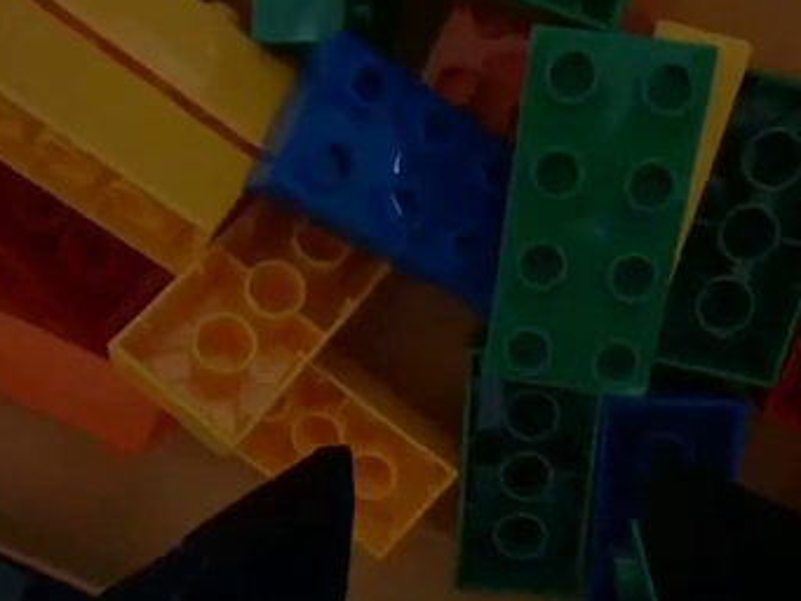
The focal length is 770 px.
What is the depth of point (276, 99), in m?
0.15
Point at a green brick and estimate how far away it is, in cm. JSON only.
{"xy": [616, 85], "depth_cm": 13.0}
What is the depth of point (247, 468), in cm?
20.1
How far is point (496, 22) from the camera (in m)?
0.15
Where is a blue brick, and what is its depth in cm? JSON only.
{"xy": [381, 163], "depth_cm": 14.6}
